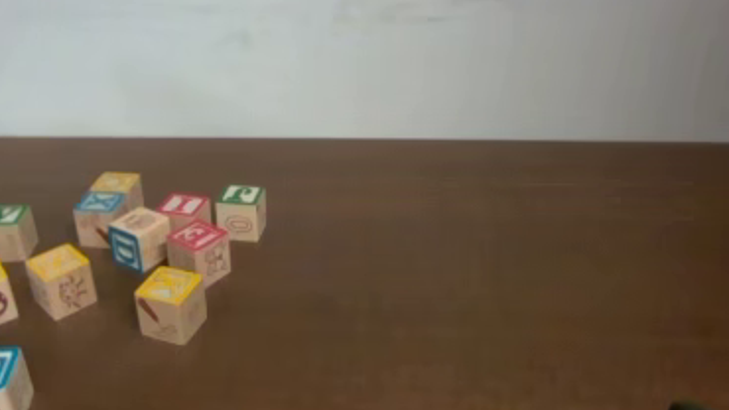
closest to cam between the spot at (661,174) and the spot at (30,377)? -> The spot at (30,377) is the nearer one.
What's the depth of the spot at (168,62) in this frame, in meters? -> About 0.587 m from the camera.
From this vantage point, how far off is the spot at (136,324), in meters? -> The spot at (136,324) sits about 0.372 m away.
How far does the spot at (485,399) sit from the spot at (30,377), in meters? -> Approximately 0.244 m.
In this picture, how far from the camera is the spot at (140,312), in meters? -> 0.354 m.
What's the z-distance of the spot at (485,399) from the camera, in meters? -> The spot at (485,399) sits about 0.338 m away.
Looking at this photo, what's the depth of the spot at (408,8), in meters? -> Approximately 0.576 m.
